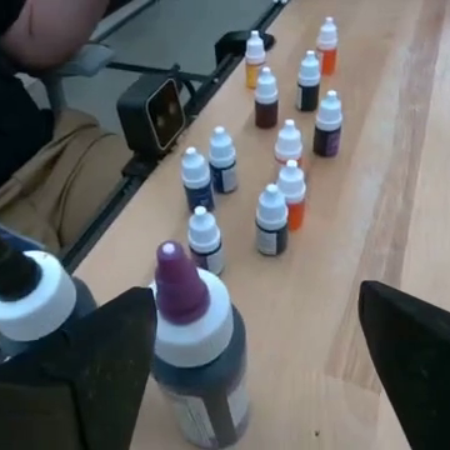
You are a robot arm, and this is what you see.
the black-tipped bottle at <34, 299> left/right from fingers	Left 7 centimeters.
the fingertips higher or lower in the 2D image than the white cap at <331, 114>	Lower.
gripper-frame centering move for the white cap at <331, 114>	Right 7 centimeters, up 3 centimeters.
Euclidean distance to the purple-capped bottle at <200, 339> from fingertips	2 centimeters.
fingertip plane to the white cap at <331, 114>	19 centimeters.
